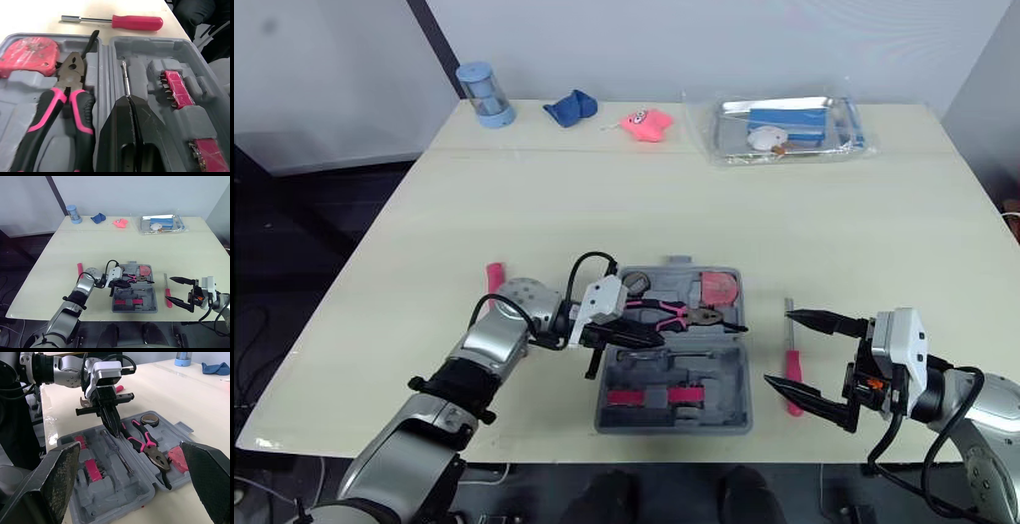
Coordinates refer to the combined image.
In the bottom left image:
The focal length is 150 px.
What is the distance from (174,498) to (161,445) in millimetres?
103

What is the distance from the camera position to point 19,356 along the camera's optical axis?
292 millimetres

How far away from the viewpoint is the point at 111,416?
0.908ft

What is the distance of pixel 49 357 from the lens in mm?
308

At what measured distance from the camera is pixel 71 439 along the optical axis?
0.32 metres

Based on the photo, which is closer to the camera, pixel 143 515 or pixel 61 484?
pixel 61 484

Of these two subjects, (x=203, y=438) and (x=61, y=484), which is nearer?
(x=61, y=484)

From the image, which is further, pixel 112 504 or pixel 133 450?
pixel 133 450

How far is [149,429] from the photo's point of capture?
0.32m

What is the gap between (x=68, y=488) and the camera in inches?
3.07

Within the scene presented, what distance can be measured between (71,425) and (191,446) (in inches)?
13.20

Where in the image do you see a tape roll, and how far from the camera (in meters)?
(150, 420), 0.346 meters

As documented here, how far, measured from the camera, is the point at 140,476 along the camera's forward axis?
23.2cm

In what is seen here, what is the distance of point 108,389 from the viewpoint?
27.7 cm

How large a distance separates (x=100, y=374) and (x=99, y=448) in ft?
0.45

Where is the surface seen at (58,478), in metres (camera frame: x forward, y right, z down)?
(0.067, -0.026, 0.019)

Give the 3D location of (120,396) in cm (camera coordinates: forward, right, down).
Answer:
(29.2, 1.1, -8.5)

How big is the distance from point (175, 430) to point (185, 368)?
52.5 centimetres
